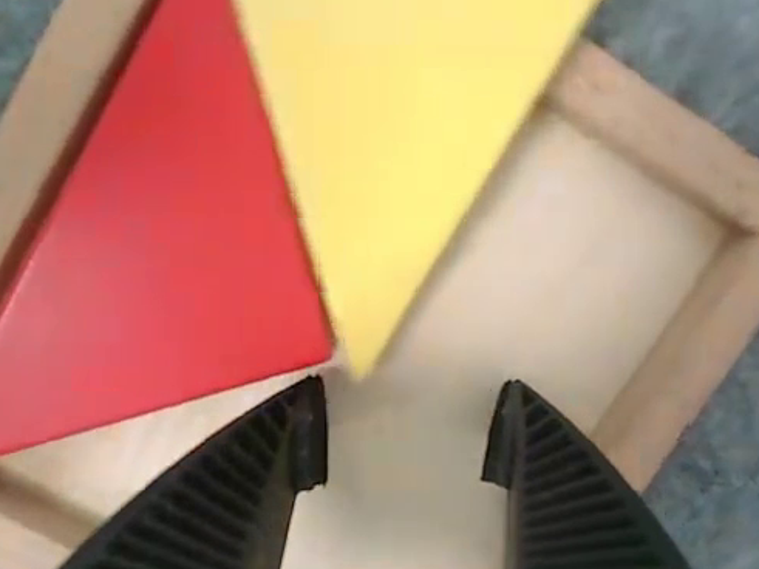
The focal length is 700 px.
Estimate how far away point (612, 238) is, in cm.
12.7
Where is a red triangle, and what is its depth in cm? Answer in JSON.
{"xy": [163, 291], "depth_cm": 12.4}
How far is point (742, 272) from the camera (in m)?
0.123
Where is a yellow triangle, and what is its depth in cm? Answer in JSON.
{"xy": [407, 40], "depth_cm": 11.9}
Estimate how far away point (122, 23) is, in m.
0.113
